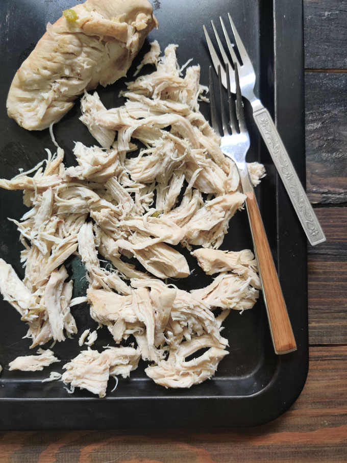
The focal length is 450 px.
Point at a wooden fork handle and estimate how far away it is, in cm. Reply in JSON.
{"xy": [269, 283], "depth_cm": 29.8}
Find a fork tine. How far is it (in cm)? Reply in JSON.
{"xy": [231, 105], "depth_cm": 31.3}
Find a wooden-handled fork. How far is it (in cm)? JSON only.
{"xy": [258, 232], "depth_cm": 30.2}
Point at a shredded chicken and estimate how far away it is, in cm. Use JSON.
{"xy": [99, 367], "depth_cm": 30.0}
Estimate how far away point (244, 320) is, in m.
0.319
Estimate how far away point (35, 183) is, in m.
0.304
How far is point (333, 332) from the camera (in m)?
0.315
